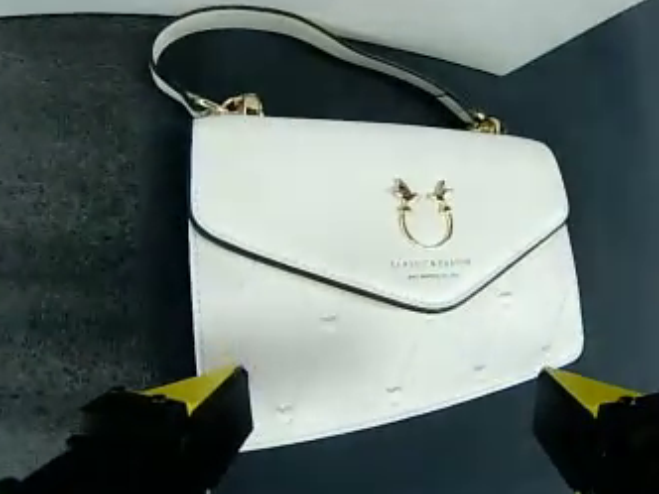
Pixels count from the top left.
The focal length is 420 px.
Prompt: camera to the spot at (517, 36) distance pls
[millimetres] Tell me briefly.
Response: The distance from the camera to the spot at (517, 36) is 218mm.

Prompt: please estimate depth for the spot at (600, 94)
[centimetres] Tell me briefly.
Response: The range from the camera to the spot at (600, 94) is 32.6cm.

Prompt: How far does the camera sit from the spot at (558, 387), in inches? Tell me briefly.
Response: Along the camera's viewing axis, the spot at (558, 387) is 3.5in out.

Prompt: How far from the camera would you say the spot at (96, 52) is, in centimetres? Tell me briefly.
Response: Seen from the camera, the spot at (96, 52) lies at a depth of 19.7cm.

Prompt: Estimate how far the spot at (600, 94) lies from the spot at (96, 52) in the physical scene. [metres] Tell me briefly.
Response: The vector from the spot at (96, 52) to the spot at (600, 94) has a length of 0.420m.

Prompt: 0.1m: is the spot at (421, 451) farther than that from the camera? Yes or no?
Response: yes

